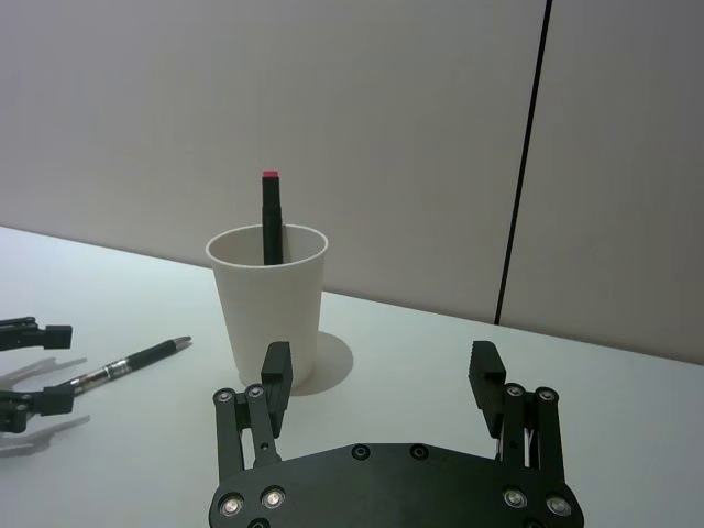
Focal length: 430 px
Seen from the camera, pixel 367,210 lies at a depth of 44.2 cm.
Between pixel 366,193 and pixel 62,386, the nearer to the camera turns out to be pixel 62,386.
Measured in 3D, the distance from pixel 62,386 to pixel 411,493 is 29.9 cm.
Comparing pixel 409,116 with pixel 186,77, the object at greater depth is pixel 186,77.
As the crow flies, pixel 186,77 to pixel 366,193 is 23.3 cm.
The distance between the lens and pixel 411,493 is 10.4 cm.
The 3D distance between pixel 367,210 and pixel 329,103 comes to 11.0 cm.
